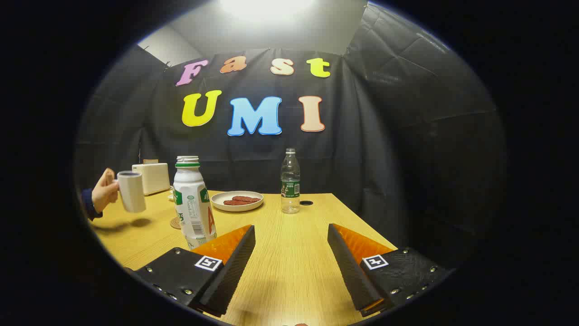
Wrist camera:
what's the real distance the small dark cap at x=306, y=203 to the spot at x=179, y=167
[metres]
0.471 m
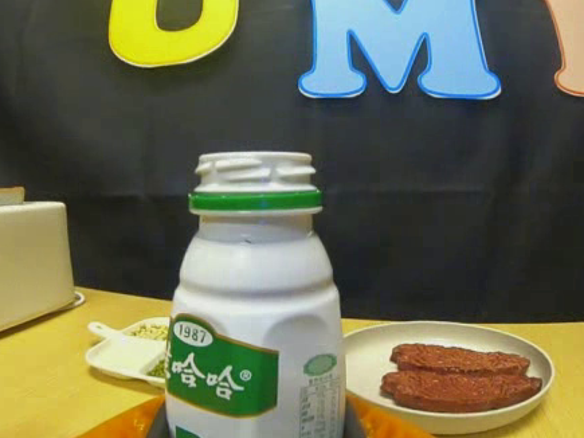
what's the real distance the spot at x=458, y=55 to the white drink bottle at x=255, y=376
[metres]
0.720 m
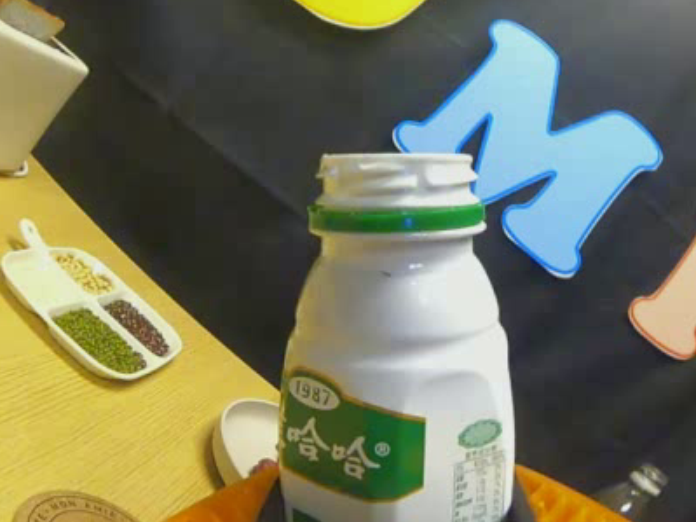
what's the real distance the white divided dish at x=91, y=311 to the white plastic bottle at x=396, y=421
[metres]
0.411 m
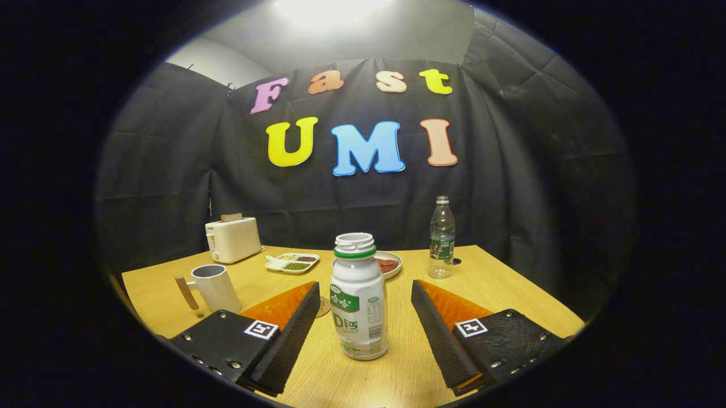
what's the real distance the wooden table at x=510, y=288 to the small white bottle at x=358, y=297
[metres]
0.388 m
